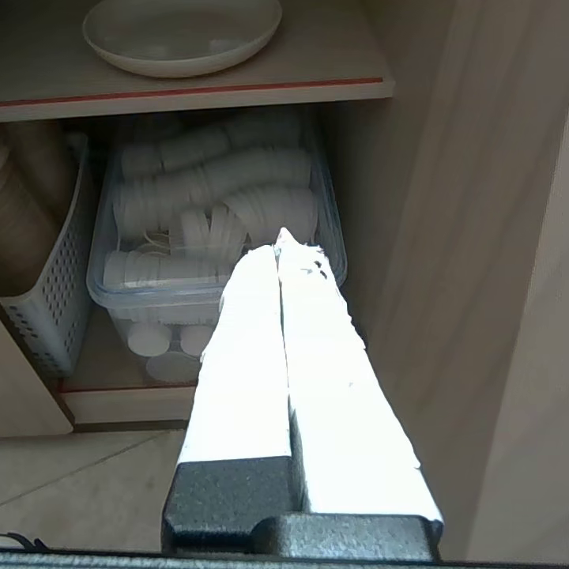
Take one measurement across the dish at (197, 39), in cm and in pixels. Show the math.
Real span: about 18.6 cm
Edges: (85, 39), (269, 39)
Span in pixels = 269 - 85 = 184 px
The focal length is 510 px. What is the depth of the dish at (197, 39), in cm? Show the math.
Distance from the camera = focal length * real span / span in pixels = 510 * 18.6 / 184 = 51.6 cm
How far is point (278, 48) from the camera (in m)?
0.518
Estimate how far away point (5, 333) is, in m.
0.548
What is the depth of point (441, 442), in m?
0.434
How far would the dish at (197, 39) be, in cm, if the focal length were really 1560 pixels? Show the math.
Distance from the camera = focal length * real span / span in pixels = 1560 * 18.6 / 184 = 157.7 cm
